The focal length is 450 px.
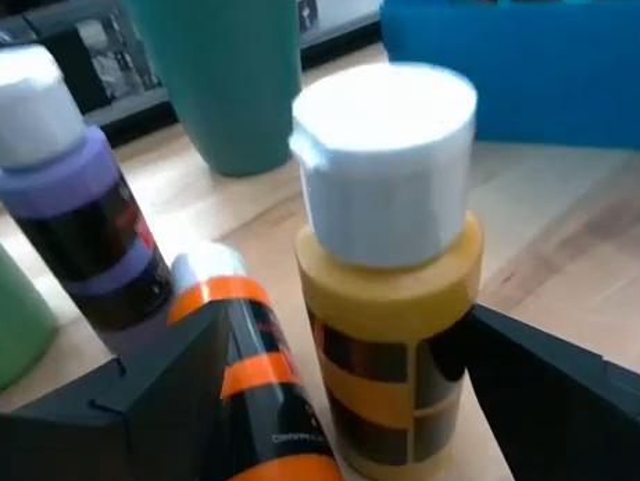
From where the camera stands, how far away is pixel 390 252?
0.244 ft

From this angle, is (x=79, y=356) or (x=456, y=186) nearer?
(x=456, y=186)

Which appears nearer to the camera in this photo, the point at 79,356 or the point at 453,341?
the point at 453,341

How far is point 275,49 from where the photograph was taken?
20.4 cm

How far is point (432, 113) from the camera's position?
6.7 cm

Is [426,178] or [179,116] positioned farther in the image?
[179,116]

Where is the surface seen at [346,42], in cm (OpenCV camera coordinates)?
(2.0, -15.5, 35.2)

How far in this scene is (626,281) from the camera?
6.36 inches

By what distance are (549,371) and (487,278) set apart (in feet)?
0.326

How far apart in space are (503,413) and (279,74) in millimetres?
177

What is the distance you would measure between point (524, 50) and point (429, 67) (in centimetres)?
4.1

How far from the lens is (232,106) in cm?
21.1

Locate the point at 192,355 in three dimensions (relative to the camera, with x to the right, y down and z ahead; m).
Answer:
(-0.023, 0.021, 0.080)

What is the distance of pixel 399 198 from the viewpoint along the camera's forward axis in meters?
0.067

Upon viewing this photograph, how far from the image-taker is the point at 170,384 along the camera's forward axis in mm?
71

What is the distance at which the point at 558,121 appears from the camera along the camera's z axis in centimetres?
21.4

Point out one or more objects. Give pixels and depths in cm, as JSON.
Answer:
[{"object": "orange bottle", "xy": [256, 356], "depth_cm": 11.7}, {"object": "purple bottle", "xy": [78, 210], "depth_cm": 12.4}, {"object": "yellow bottle", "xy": [410, 405], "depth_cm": 9.6}, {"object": "white cap", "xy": [388, 182], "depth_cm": 6.5}]
